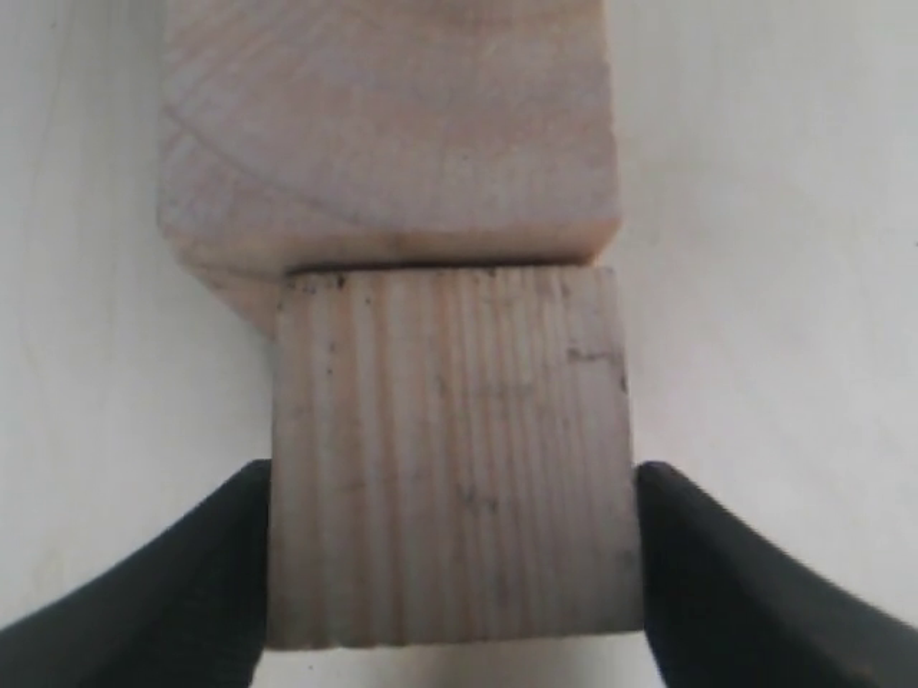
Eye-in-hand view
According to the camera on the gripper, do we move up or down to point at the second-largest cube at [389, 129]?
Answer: up
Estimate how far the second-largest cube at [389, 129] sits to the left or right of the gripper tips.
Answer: left 0.008 meters
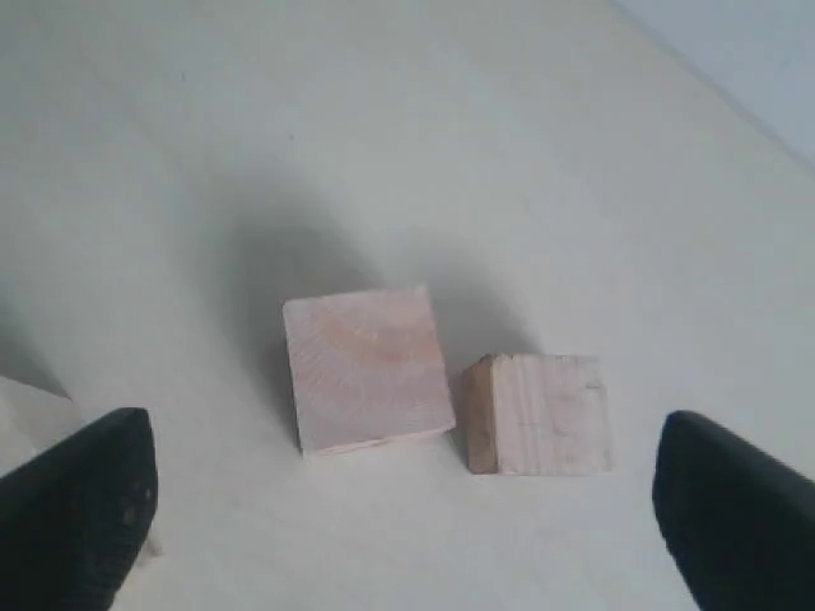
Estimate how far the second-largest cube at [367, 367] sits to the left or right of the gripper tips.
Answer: left 0.013 meters
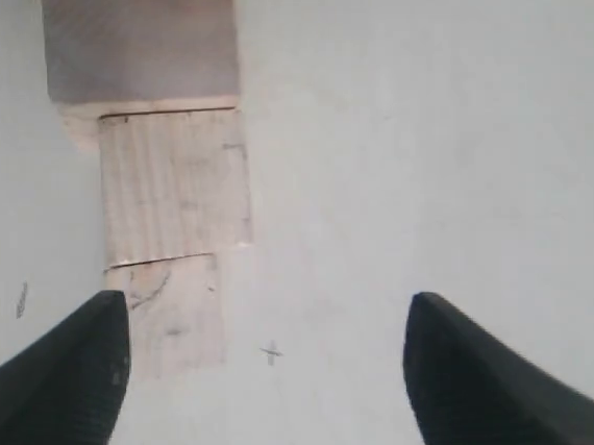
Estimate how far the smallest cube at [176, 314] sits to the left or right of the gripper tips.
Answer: left 0.028 meters
